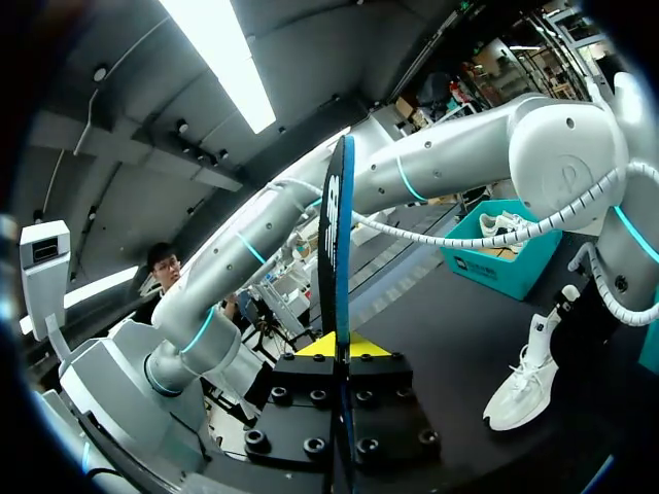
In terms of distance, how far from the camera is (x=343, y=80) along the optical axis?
3545 millimetres

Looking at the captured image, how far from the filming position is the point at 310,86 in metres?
3.176

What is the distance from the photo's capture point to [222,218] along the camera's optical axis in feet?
14.409

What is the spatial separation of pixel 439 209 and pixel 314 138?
3883mm

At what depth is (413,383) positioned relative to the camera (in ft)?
1.580

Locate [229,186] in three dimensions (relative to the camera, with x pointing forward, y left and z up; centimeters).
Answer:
(396.2, 242.3, 141.1)

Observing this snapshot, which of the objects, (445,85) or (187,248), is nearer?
(445,85)

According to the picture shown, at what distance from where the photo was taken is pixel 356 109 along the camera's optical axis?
4337 mm

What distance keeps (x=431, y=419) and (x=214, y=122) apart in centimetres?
366.9

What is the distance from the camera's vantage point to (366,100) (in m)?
4.294

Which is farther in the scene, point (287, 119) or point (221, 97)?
point (287, 119)

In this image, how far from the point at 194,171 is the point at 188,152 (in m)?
0.325

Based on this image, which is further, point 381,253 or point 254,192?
point 254,192

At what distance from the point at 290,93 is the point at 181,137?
81.22 inches

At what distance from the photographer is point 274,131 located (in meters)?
3.943

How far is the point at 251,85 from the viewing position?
125.1 cm

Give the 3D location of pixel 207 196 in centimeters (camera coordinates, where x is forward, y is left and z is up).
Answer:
(426.4, 322.6, 136.1)
